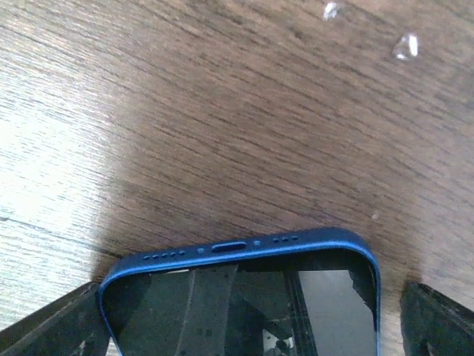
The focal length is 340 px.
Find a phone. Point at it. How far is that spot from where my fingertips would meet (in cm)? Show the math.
Where the fingertips would meet: at (256, 303), depth ≈ 9.5 cm
Phone: at (271, 311), depth ≈ 8.5 cm
Forward = object depth − fingertip depth = 8.5 − 9.5 = -1.0 cm
Right of the fingertips ≈ 0.4 cm
Down from the fingertips ≈ -0.1 cm
Straight-line distance = √(forward² + right² + down²) = √((-1.0)² + 0.4² + (-0.1)²) = 1.1 cm
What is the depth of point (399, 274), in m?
0.09
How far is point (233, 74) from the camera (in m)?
0.07
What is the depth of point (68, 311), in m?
0.07
